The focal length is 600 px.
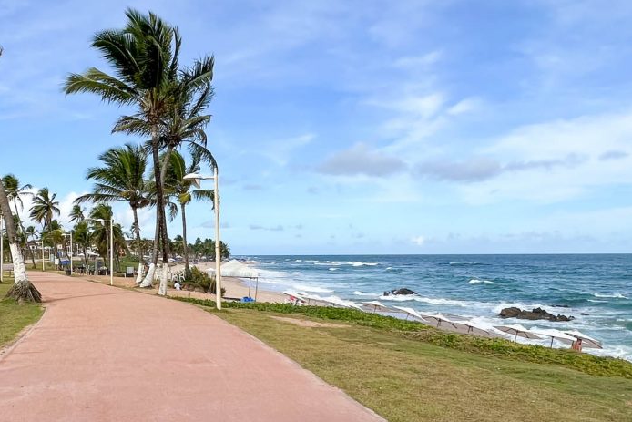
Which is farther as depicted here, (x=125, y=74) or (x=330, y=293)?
(x=330, y=293)

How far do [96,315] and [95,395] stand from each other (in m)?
8.14

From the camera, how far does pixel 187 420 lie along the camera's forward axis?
537 centimetres

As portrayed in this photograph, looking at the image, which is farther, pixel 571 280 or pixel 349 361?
pixel 571 280

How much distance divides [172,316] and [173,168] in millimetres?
18457

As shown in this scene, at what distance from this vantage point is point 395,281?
65.9 m

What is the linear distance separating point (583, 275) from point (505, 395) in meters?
76.8

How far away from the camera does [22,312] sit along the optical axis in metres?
15.1

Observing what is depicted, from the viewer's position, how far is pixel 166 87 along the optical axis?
895 inches

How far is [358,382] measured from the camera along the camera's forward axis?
7.77 metres

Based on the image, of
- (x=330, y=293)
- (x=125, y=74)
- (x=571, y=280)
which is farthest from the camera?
(x=571, y=280)

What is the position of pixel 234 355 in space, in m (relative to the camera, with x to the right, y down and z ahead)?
(-1.29, 2.23, 9.04)

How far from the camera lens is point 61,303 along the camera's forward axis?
17.2 metres

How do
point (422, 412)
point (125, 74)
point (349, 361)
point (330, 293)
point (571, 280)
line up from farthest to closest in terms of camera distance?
point (571, 280) > point (330, 293) > point (125, 74) > point (349, 361) > point (422, 412)

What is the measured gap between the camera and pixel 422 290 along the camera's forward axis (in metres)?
51.9

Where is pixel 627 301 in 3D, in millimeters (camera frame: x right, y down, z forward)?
(18160, 5792, 41168)

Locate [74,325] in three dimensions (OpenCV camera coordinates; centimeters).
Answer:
(-507, 240, 1169)

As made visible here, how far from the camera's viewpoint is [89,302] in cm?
1764

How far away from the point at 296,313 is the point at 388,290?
32.7 metres

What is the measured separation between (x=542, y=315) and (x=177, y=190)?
1867 cm

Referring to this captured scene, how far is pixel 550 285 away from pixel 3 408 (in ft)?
189

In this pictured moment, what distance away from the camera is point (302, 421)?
563cm
